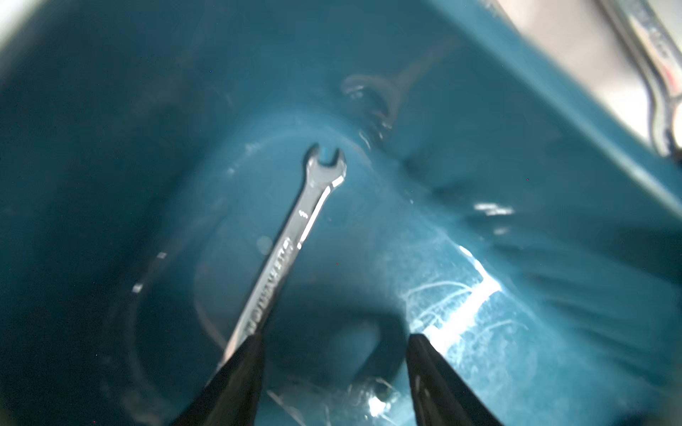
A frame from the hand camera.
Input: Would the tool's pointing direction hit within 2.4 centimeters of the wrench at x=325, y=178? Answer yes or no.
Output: No
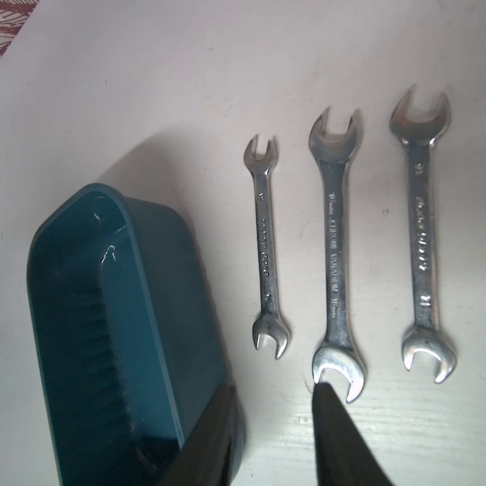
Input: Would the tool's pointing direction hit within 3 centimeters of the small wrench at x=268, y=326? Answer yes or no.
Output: No
